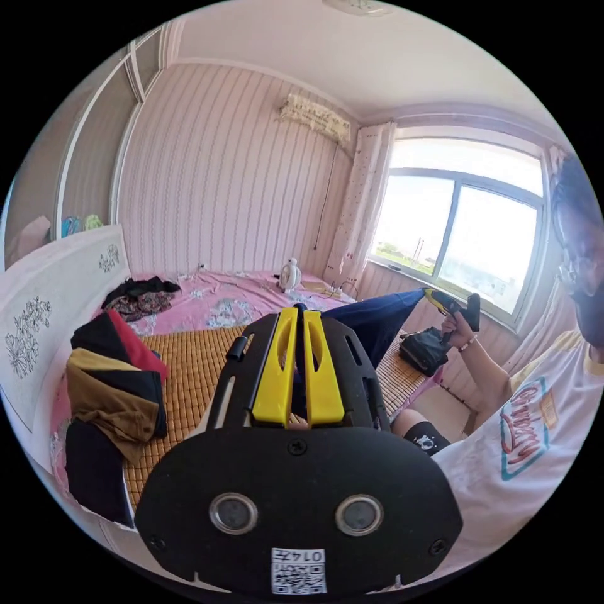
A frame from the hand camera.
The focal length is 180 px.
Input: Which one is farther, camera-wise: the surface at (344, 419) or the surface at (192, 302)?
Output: Seen from the camera, of the surface at (344, 419) and the surface at (192, 302) the further one is the surface at (192, 302).
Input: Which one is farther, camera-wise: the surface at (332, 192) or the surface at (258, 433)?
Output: Seen from the camera, of the surface at (332, 192) and the surface at (258, 433) the further one is the surface at (332, 192).
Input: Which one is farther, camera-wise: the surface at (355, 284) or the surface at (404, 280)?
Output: Seen from the camera, of the surface at (355, 284) and the surface at (404, 280) the further one is the surface at (355, 284).
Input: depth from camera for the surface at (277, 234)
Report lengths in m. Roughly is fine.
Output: The camera sees the surface at (277, 234) at a depth of 2.2 m.
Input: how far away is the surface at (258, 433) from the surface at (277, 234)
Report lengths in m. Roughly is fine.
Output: The surface at (258, 433) lies at a distance from the surface at (277, 234) of about 2.4 m.
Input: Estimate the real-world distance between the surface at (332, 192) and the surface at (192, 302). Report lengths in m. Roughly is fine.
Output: A straight line from the surface at (332, 192) to the surface at (192, 302) would be 2.3 m long.
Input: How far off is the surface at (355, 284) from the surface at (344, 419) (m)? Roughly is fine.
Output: Measured point to point, the surface at (344, 419) and the surface at (355, 284) are 2.4 m apart.
